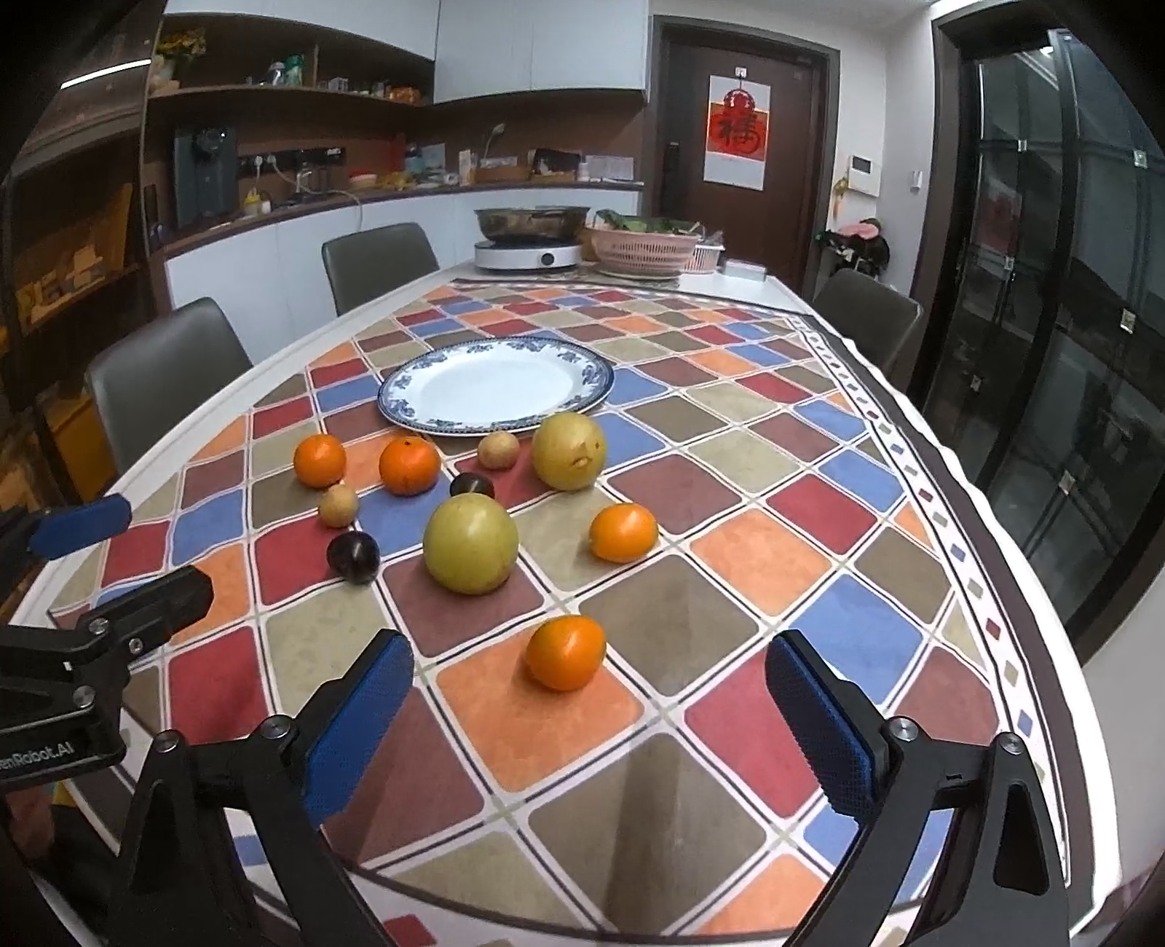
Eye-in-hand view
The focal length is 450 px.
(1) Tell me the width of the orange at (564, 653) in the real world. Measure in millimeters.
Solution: approximately 29 millimeters
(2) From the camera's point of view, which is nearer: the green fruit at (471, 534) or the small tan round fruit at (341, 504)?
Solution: the green fruit
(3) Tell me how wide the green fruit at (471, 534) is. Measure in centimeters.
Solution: approximately 4.6 centimeters
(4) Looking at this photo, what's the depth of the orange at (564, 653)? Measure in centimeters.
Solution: approximately 16.9 centimeters
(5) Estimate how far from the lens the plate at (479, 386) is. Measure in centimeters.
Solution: approximately 40.2 centimeters
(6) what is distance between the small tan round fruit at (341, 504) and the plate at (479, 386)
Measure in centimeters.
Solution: approximately 20.1 centimeters
